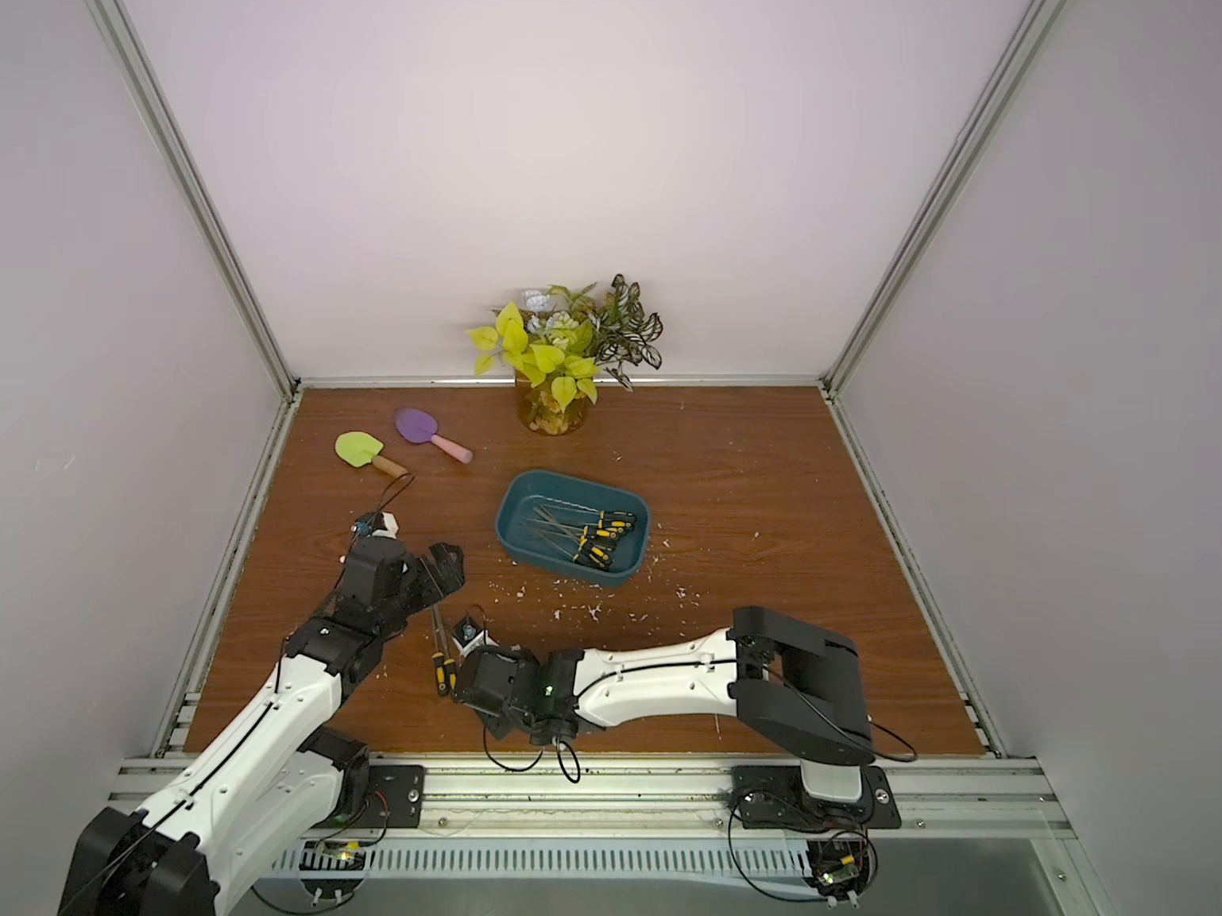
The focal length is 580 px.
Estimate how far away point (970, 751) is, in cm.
80.4
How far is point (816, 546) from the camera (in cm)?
99.6
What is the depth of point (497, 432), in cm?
116.4
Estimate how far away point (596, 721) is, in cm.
57.4
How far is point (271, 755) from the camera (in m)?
0.496
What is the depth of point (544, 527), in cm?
101.1
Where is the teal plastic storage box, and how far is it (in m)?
(573, 527), 0.995 m
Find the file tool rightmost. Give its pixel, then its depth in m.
(604, 513), 1.009 m
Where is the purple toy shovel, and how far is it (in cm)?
(421, 429), 116.8 cm
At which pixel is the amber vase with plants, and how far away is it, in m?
(561, 340), 1.038 m
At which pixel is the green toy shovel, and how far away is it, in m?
(361, 450), 1.126 m
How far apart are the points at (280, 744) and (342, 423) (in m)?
0.759
